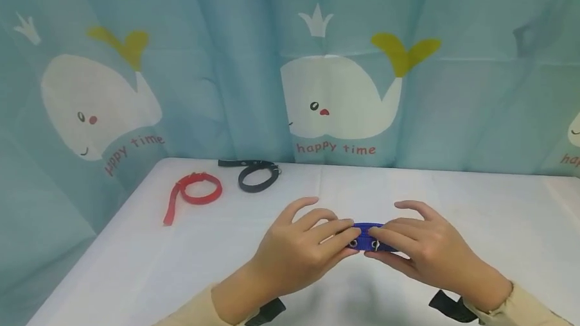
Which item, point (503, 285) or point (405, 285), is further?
point (405, 285)

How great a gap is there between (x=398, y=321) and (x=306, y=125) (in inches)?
16.53

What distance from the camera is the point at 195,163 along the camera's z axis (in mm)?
722

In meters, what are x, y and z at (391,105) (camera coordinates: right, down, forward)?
(0.198, -0.126, 0.581)

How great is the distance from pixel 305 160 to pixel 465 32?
412 mm

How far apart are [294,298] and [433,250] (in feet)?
0.863

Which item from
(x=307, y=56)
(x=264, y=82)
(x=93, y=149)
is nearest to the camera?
(x=307, y=56)

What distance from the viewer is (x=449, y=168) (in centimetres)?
67.2

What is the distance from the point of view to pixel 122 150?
2.368ft

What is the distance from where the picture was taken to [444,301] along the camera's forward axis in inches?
13.15

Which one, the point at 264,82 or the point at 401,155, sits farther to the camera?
the point at 401,155

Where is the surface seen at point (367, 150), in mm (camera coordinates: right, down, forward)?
(173, -31, 667)

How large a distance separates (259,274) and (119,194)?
1.743ft

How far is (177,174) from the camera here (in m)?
0.690

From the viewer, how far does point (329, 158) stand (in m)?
0.709

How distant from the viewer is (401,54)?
0.501 m

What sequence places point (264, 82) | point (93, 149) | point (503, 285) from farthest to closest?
point (93, 149), point (264, 82), point (503, 285)

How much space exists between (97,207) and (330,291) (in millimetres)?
456

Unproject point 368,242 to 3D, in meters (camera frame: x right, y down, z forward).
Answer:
(0.085, 0.097, 0.320)

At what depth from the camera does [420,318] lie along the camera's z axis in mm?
413

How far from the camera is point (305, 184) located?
0.663 metres

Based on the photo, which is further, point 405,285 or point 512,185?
point 512,185

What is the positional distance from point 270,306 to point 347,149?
41.9 cm
